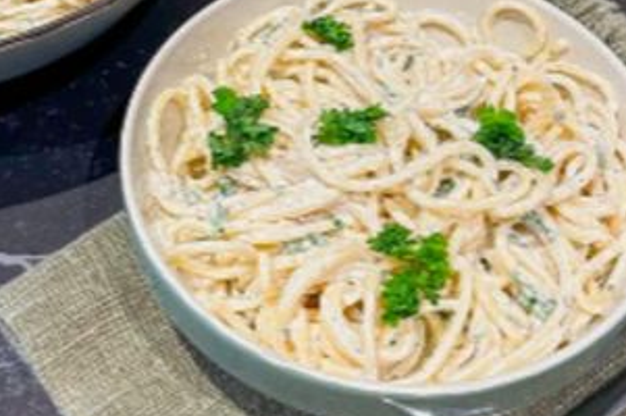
the green herb garnish at (410, 271) depth (from camera) (centimetres) ... 48.0
the bowl rim at (398, 387) depth estimate (centimetres) ... 44.9
farther from viewpoint the point at (63, 86) vs the point at (362, 221) ... point at (63, 86)
the point at (204, 225) camera depth (centimetres) ... 49.5
